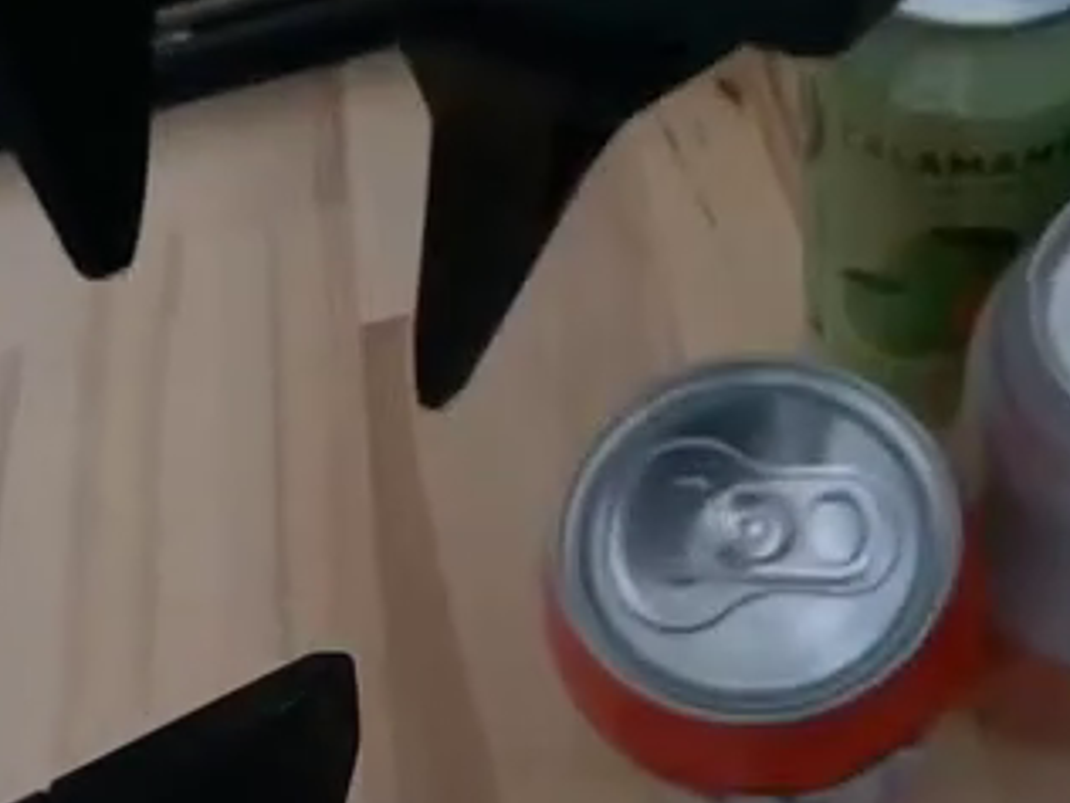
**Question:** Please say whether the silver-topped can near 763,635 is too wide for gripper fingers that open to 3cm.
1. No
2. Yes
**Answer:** 2.

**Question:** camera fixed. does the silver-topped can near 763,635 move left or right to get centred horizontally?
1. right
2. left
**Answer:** 2.

